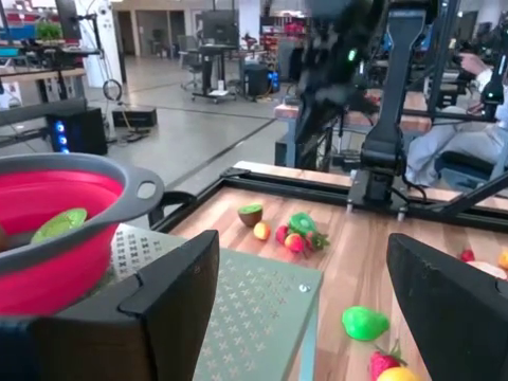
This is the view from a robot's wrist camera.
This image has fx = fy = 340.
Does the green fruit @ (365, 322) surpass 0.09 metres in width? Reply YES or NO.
NO.
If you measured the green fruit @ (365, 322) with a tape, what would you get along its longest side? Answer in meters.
0.061 metres.
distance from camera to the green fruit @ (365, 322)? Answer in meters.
0.430 metres.
